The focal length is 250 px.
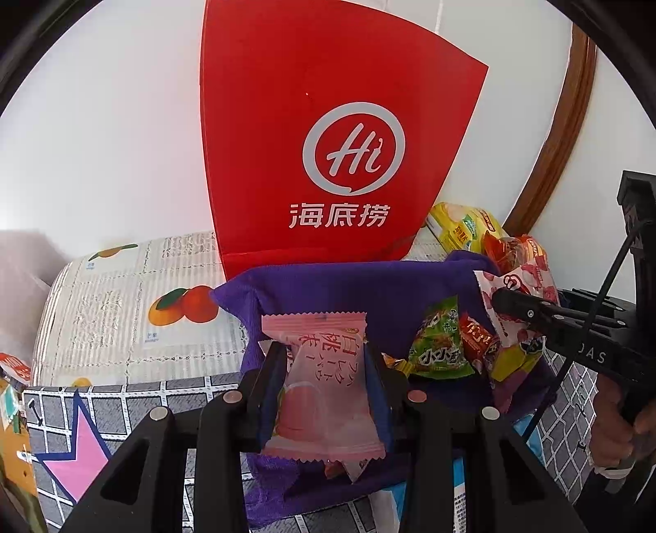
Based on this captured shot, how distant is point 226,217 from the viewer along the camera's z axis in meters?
0.19

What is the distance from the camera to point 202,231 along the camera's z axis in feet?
1.04

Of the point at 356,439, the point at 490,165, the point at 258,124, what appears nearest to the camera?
the point at 356,439

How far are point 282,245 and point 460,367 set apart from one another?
21.3 centimetres

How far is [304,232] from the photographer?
232 millimetres

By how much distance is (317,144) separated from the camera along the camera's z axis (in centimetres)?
16.1

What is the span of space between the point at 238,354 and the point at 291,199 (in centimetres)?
14.4

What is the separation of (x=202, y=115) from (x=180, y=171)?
0.16 meters

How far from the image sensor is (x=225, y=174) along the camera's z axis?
161 mm

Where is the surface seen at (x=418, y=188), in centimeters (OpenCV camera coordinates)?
(9.3, -9.4, 22.1)

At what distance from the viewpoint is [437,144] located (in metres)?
0.18

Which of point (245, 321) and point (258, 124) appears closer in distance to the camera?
point (258, 124)

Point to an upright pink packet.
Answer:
(323,393)

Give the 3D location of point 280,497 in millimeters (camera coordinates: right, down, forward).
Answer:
(-27, 134, 115)

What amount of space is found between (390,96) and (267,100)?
87 millimetres

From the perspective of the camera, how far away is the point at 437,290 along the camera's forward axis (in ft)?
0.97

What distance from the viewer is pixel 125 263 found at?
0.838 feet

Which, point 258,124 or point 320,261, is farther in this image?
point 320,261
